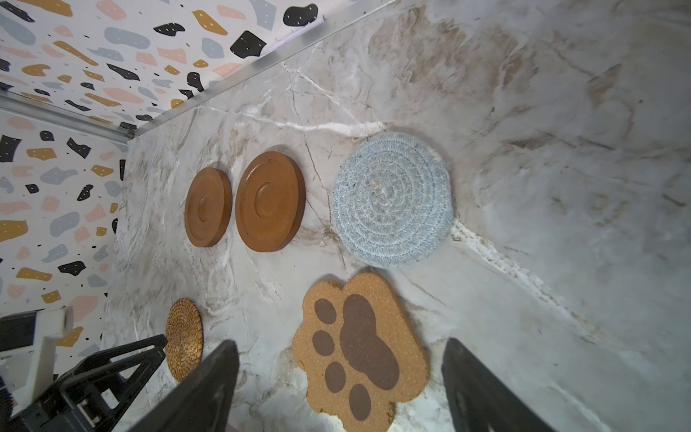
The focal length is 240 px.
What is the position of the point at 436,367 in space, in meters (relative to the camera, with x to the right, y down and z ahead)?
(0.068, 0.101, 0.170)

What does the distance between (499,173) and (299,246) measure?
183mm

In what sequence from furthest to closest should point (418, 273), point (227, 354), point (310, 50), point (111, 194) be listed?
1. point (111, 194)
2. point (310, 50)
3. point (418, 273)
4. point (227, 354)

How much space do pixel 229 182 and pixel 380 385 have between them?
0.951 feet

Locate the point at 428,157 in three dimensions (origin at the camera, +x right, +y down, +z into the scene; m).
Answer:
(0.067, -0.040, 0.184)

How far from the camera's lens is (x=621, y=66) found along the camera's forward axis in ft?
0.445

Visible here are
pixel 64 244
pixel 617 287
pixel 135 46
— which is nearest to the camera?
pixel 617 287

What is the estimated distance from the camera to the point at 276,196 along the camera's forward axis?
272 millimetres

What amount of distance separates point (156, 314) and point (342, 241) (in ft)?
1.323

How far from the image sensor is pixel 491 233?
16.1 centimetres

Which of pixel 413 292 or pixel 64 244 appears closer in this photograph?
pixel 413 292

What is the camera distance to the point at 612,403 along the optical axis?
12.4 cm

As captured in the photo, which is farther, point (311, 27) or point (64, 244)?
point (64, 244)

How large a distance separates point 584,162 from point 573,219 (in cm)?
3.1

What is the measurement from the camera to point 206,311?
335 millimetres

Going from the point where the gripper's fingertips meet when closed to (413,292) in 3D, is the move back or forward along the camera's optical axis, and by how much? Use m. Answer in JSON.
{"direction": "forward", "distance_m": 0.090}

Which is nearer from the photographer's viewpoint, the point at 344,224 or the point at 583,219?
the point at 583,219

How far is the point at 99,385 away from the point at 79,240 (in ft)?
1.654

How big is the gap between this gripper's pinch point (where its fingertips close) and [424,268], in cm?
10.9

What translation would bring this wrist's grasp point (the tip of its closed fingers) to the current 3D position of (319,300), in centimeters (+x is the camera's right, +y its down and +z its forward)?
(-1.9, 2.3, 12.9)

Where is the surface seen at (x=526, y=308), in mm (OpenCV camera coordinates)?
(113, 53, 147)

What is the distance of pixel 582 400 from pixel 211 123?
479 mm

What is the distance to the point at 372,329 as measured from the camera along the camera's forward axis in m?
0.193

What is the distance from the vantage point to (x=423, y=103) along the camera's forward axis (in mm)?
197

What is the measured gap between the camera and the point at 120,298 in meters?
0.520

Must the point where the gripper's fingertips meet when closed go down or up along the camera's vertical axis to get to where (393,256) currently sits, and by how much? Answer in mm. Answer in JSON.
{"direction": "up", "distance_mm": 20}

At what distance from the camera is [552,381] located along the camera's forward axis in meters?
0.137
